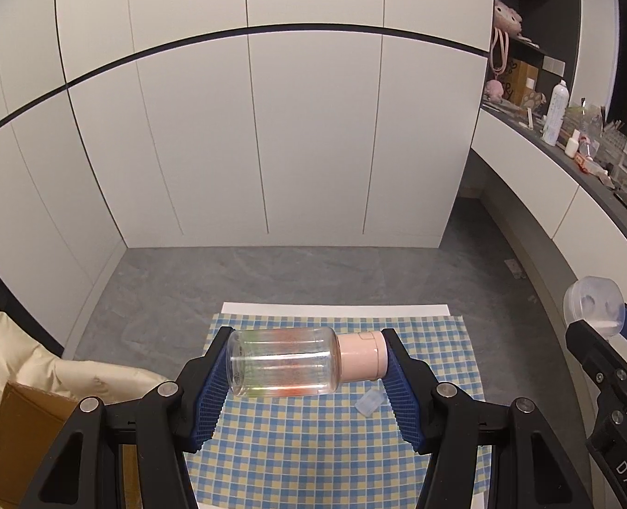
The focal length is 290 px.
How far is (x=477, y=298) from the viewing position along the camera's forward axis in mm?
1221

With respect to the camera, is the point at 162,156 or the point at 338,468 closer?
the point at 338,468

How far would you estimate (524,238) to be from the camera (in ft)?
4.515

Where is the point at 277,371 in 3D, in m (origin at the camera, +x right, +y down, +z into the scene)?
(-0.014, 0.044, 0.102)

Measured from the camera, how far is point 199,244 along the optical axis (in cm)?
146.2

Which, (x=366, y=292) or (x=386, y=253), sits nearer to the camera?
(x=366, y=292)

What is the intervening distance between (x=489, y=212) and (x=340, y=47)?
5.095 feet

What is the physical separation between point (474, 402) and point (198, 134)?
122.8 centimetres

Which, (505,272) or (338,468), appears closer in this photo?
(338,468)

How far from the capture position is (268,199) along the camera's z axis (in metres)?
1.272

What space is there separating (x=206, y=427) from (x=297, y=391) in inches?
1.65

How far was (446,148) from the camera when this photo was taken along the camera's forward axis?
1.073 m

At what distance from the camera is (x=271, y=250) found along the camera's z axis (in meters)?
1.447

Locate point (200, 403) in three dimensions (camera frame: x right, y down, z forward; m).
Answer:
(-0.032, 0.042, 0.069)

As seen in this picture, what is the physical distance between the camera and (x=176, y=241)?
4.724ft

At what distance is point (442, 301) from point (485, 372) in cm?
39.3

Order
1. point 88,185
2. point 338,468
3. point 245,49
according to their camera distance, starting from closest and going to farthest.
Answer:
point 338,468 < point 245,49 < point 88,185

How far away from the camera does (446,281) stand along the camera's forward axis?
1.306 meters

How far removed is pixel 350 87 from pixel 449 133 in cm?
45.6

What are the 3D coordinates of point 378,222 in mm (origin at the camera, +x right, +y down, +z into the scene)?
(318, -158, 1359)

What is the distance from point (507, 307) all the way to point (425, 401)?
4.819ft

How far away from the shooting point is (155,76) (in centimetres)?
83.6

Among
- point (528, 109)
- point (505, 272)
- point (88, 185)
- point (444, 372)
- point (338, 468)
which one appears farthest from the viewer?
point (505, 272)
